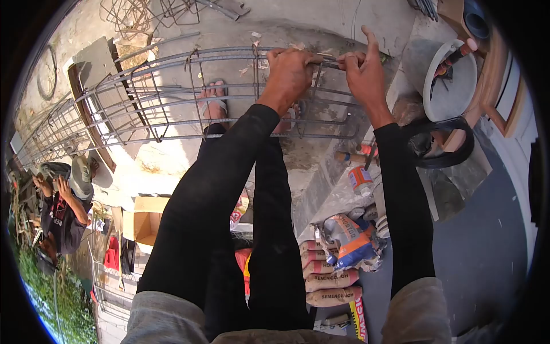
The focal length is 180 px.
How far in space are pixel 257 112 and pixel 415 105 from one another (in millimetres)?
484

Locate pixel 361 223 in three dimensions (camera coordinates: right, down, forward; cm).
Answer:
(57.0, 26.5, 101.0)

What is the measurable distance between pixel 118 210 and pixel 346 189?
1978 millimetres

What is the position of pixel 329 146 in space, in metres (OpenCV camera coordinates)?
(0.281, -0.177, 0.842)

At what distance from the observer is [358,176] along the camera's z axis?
671 mm

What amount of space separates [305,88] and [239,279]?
527 millimetres

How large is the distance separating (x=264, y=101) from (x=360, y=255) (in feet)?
3.179

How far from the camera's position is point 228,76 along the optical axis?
1.789 feet

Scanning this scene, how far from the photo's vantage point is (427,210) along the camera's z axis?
217 mm

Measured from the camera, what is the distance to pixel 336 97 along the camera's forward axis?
0.626 meters

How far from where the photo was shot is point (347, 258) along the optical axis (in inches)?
34.86

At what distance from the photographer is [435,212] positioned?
24.50 inches

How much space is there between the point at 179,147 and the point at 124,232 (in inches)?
36.08

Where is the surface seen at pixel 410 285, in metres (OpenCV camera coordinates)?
(0.194, 0.146, 0.159)

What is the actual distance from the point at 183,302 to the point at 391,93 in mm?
656

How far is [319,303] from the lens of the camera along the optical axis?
1192 mm

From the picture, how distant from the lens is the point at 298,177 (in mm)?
1133

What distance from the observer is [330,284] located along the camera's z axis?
1269 millimetres
